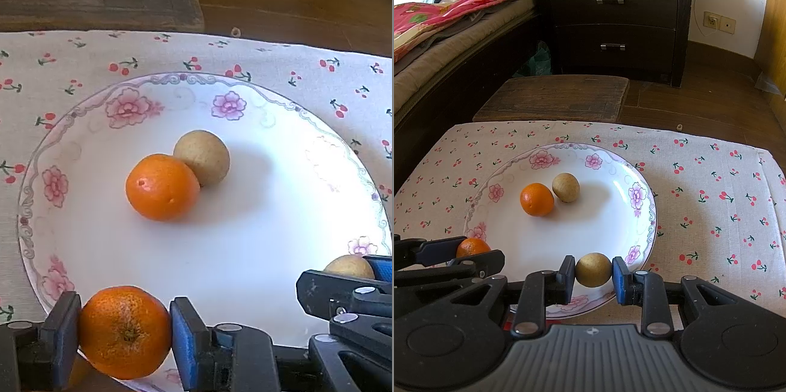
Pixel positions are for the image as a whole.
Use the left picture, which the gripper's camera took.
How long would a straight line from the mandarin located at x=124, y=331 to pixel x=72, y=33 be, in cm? Approximately 24.3 centimetres
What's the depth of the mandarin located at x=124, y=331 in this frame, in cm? Approximately 13.2 centimetres
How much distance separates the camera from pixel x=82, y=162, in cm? Approximately 22.6 centimetres
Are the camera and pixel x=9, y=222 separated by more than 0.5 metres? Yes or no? No
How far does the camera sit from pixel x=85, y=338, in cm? Approximately 13.4 centimetres
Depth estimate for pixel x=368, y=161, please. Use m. Approximately 0.292 metres
